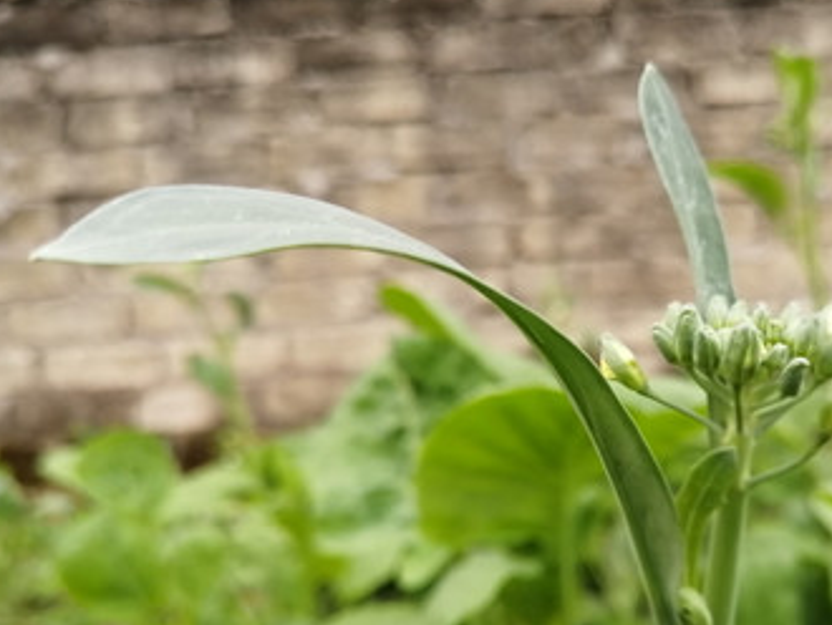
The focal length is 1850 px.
Estimate depth: the long curved leaf @ (x=341, y=228).
9.6 in

closer to camera: the surface at (x=649, y=492) or the surface at (x=538, y=603)?
the surface at (x=649, y=492)

How far would I have to move to get from the flower bud cluster @ (x=755, y=349) to the long curved leaf @ (x=341, y=228) in a straight line?
2.5 in

From the camera, how far is the flower bud cluster?
10.5 in

Can you tell if the surface at (x=608, y=424) is more than 20 in away from the camera? Return a boolean.
false

Is the surface at (x=724, y=527) at less than 8 in from the camera? Return a boolean.
false

Using depth, how far is the surface at (x=649, y=492) from the surface at (x=608, y=424)?
0.5 in

